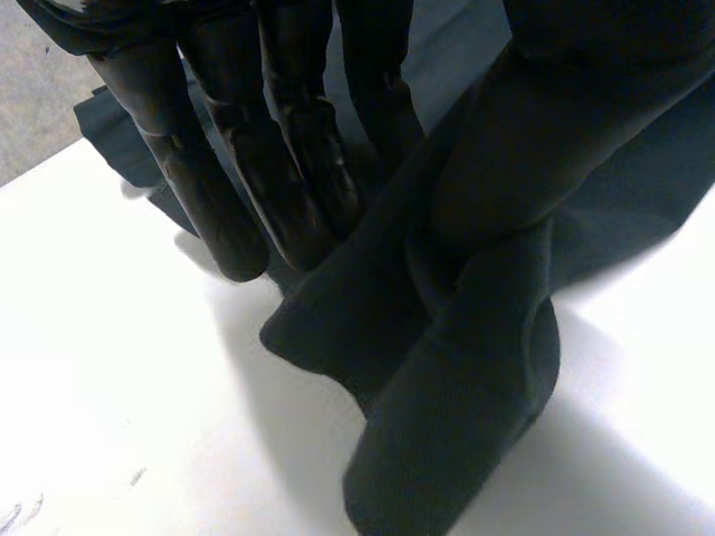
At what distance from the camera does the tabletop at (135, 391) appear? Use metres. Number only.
0.296
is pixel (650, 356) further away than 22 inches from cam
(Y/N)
N.
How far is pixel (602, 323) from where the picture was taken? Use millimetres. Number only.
246
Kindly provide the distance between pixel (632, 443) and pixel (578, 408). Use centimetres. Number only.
2.7
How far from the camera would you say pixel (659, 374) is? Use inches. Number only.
8.8
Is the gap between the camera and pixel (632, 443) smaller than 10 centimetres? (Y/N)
N.
